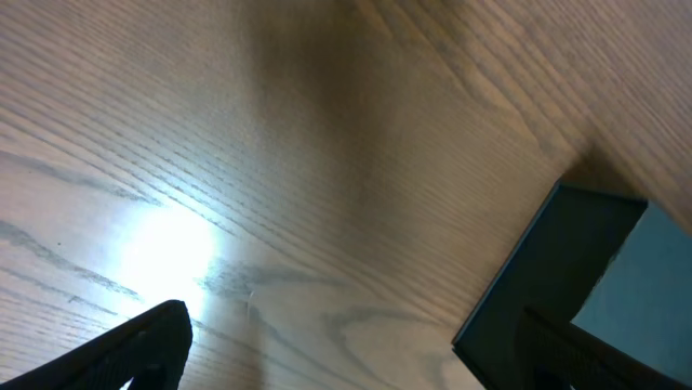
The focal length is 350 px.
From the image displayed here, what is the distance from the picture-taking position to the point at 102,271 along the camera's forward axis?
0.24 metres

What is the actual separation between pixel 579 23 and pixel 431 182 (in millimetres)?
181

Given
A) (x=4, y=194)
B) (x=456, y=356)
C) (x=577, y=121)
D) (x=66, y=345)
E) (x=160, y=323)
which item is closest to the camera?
(x=160, y=323)

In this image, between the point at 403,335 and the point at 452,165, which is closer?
the point at 452,165

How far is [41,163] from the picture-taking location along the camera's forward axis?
0.22 metres

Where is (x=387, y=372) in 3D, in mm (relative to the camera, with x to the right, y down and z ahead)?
(35, 160, 318)

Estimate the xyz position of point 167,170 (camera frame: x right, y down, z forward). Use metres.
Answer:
(-0.122, -0.017, 0.235)

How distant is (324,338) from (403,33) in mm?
248

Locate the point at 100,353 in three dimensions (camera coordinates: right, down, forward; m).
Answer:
(-0.046, 0.029, 0.064)

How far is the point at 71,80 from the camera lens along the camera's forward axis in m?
0.21

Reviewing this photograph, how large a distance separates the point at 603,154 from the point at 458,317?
8.06 inches

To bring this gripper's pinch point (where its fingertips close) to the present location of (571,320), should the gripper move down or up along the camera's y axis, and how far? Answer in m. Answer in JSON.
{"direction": "down", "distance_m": 0.055}

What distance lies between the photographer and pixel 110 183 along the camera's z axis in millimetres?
228

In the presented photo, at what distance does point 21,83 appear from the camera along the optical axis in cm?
20.5

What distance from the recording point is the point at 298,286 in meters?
0.28

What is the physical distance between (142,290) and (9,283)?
0.08 metres

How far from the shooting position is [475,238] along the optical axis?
1.016ft

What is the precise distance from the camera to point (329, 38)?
0.794 ft

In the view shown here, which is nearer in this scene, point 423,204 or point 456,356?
point 423,204

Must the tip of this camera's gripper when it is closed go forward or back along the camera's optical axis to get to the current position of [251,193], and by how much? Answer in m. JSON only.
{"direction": "forward", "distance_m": 0.157}

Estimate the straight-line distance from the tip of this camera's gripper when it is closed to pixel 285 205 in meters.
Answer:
0.17

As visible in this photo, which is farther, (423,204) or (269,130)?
(423,204)

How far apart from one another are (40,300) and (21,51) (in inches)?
6.20

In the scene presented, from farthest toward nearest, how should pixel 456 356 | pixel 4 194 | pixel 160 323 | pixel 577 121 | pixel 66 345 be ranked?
pixel 456 356
pixel 577 121
pixel 66 345
pixel 4 194
pixel 160 323

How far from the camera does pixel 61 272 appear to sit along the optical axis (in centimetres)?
23.2

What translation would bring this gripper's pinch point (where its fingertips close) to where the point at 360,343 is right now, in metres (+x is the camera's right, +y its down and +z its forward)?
(0.011, 0.094, 0.208)

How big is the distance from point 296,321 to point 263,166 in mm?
128
